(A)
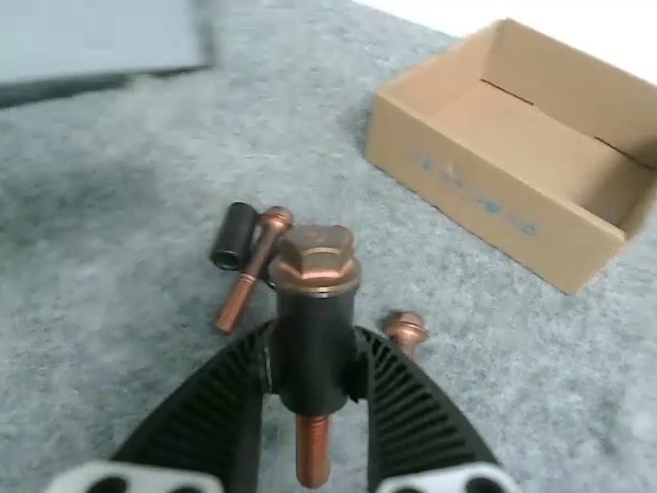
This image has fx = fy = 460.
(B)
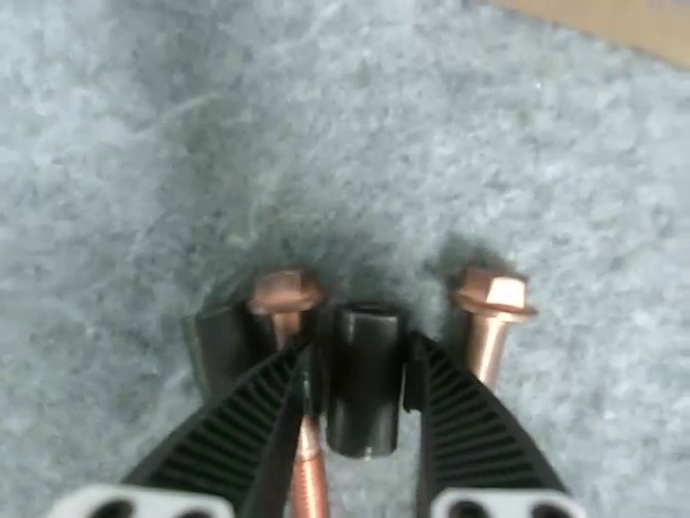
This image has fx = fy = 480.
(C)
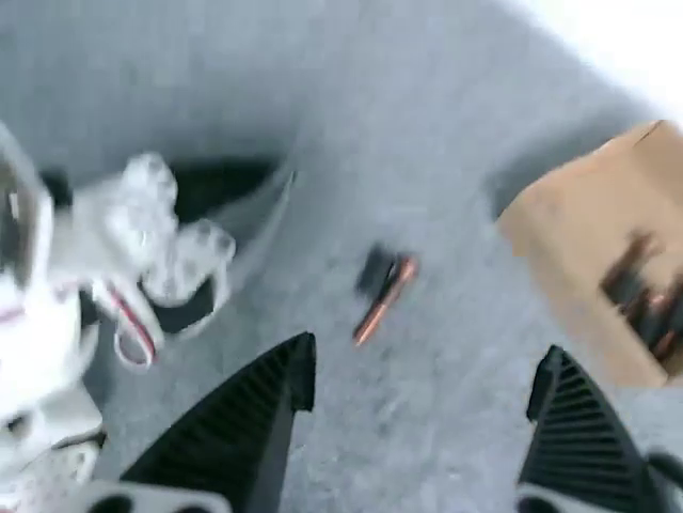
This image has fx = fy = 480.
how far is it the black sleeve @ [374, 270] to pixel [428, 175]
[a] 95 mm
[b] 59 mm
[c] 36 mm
a
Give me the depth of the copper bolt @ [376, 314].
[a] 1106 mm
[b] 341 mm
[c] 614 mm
b
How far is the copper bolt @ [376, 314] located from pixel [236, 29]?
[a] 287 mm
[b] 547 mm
a
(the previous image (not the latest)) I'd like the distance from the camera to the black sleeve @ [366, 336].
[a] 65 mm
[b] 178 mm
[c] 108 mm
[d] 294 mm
c
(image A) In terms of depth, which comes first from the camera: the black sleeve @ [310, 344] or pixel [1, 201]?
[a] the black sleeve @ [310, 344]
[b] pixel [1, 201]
a
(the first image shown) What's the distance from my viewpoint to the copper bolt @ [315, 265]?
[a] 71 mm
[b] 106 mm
b
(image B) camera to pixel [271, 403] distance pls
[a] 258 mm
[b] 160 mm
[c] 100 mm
c
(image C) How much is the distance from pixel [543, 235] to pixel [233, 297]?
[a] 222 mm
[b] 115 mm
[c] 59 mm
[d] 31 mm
a
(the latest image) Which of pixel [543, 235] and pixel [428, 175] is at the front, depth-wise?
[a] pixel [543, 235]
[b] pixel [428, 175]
a
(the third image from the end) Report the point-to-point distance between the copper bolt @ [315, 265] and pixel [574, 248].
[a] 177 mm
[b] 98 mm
a
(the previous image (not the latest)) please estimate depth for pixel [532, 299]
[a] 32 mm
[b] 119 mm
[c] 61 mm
b
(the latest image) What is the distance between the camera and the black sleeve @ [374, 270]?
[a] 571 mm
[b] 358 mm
b
